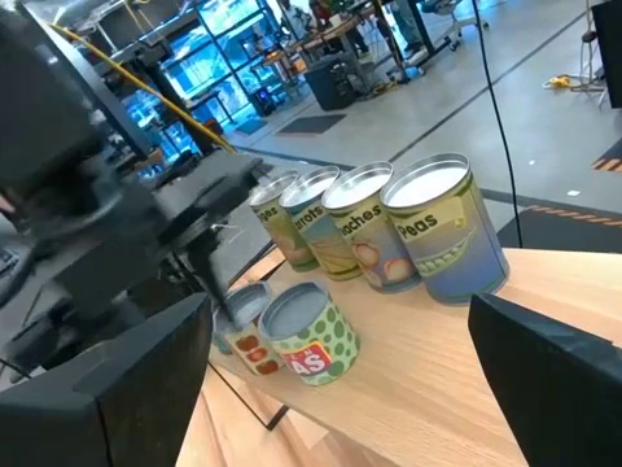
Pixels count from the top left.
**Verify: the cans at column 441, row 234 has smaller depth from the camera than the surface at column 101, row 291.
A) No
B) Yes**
A)

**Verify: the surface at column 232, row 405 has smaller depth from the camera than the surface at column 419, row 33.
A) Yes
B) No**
A)

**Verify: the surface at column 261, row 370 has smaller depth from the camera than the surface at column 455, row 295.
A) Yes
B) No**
B)

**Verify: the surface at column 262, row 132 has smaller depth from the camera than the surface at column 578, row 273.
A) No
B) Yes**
A)

